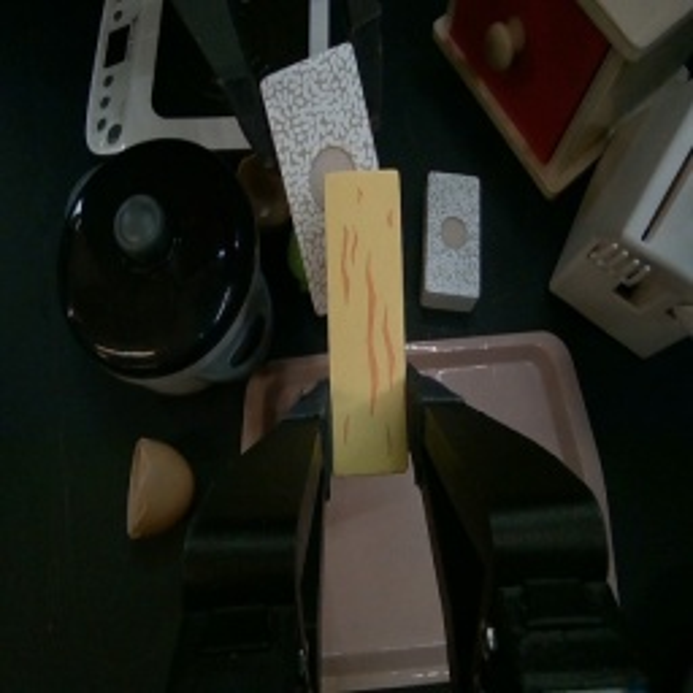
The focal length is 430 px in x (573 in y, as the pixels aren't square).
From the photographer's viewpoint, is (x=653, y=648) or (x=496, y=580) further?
(x=653, y=648)

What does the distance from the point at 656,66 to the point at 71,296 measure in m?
0.366

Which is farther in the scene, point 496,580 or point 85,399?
point 85,399

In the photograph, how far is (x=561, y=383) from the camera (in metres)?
0.277

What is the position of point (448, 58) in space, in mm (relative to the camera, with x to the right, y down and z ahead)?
(84, -181, 356)

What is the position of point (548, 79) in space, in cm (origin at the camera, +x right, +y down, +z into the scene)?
(13.5, -13.4, 28.5)

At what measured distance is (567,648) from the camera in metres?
0.066

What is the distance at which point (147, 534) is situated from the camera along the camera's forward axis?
0.238 metres

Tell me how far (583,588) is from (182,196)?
0.206 meters

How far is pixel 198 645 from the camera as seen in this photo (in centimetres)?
6.8

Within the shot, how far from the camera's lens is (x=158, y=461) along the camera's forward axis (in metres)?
0.236

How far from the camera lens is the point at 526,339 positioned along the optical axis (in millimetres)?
286

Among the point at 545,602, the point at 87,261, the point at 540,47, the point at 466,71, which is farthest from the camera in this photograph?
the point at 466,71

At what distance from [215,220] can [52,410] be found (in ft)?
0.537

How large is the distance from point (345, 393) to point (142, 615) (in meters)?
0.195

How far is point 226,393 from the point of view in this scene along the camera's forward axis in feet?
0.923

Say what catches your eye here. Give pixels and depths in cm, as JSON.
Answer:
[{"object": "pale pink rectangular salmon slab", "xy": [556, 437], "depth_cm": 27.6}]

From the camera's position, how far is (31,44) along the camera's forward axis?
1.200 ft
